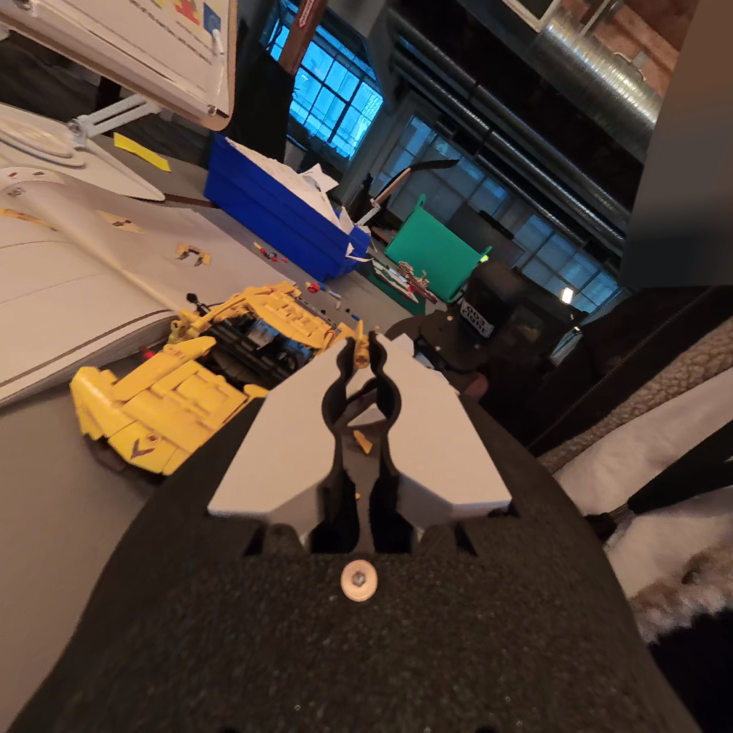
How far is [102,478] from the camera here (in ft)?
0.495

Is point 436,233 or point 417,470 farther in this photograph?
point 436,233

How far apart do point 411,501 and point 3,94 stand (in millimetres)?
3112

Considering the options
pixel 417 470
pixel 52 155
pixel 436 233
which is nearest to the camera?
pixel 417 470

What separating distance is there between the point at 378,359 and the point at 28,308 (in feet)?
0.672

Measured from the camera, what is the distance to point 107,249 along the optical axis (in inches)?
10.06

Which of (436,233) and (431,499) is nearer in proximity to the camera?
(431,499)

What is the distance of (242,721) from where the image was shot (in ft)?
0.122

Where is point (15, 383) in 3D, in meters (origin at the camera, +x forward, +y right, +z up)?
(0.151, -0.173, -0.008)

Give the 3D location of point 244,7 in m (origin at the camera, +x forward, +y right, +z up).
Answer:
(4.131, -1.638, 4.828)

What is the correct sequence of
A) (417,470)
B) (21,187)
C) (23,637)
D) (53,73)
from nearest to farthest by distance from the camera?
(417,470), (23,637), (21,187), (53,73)

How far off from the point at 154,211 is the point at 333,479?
0.468 metres

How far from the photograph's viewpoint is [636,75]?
8.430ft

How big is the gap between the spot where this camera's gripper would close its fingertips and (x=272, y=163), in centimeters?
62.3

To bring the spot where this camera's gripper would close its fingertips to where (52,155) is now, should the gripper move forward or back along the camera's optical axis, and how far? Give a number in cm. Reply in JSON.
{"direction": "forward", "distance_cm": 18.3}

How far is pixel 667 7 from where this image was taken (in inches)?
100.94

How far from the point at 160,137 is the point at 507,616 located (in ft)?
14.018

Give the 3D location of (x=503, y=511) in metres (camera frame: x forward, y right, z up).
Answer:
(0.065, 0.029, -0.031)

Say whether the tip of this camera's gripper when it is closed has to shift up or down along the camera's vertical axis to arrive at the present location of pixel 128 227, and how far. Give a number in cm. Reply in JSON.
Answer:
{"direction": "up", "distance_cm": 12.6}

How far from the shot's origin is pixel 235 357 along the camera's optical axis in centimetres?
21.1

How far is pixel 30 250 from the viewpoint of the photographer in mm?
194

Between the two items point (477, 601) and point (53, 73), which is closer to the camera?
point (477, 601)

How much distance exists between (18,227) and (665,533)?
0.482 metres

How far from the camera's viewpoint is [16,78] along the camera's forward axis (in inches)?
79.07

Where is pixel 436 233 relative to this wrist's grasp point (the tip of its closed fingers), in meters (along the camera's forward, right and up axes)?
(1.238, 0.315, 0.587)

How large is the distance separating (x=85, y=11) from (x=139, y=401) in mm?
340

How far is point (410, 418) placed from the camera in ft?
0.287
